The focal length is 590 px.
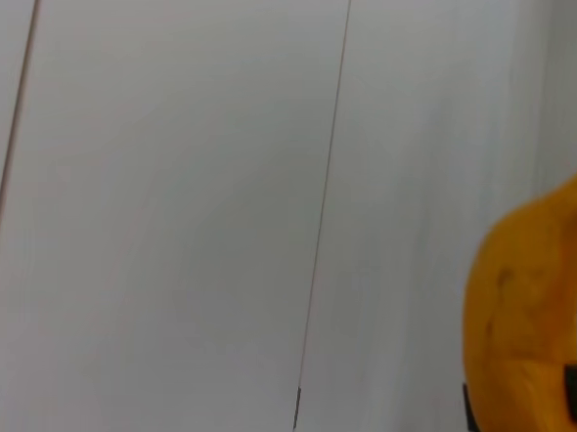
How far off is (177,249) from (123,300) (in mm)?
63

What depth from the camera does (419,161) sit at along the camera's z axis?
2.965 feet

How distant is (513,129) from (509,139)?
0.181 ft

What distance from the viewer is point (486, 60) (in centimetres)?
116.2

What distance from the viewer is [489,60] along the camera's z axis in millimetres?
1182

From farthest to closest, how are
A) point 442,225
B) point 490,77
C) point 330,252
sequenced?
1. point 490,77
2. point 442,225
3. point 330,252

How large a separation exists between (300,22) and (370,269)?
33.4 cm

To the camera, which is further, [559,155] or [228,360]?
[559,155]

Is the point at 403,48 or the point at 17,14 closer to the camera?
the point at 17,14

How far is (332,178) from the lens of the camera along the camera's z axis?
2.239ft

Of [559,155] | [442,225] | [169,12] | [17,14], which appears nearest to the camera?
[17,14]

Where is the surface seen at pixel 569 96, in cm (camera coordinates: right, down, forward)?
(76.4, -32.7, 164.6)

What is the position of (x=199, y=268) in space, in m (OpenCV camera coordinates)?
(-0.074, 0.044, 0.500)

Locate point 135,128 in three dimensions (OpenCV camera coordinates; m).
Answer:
(-0.111, -0.064, 0.432)

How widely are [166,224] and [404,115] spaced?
483 mm

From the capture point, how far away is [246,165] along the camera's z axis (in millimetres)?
544

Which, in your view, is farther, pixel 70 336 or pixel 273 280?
pixel 273 280

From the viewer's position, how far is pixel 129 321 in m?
0.440

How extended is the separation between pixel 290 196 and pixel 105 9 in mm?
271

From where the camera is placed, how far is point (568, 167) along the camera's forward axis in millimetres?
1618

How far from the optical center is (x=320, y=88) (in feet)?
2.114

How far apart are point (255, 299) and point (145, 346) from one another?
141 millimetres

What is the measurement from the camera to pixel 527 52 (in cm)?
145.8
